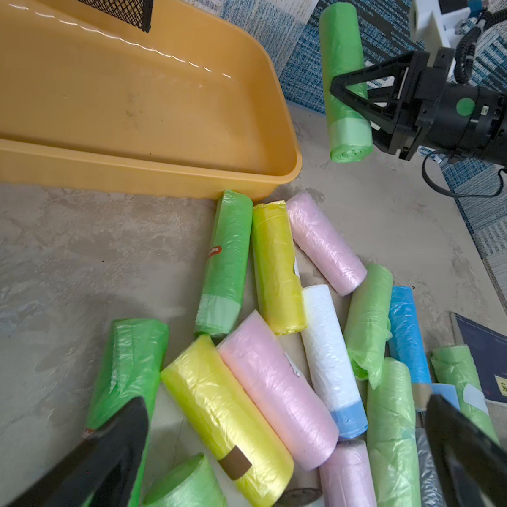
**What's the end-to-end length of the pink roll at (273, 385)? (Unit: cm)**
Approximately 13.2 centimeters.

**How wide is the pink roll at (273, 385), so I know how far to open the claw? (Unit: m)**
I'd estimate 0.046 meters.

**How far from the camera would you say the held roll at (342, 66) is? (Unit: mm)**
It's about 290 millimeters away.

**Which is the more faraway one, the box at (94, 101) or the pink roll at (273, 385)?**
My answer is the box.

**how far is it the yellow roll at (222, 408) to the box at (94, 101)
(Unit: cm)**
32.5 centimeters or so.

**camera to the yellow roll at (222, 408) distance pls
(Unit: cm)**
Its depth is about 21.8 centimeters.

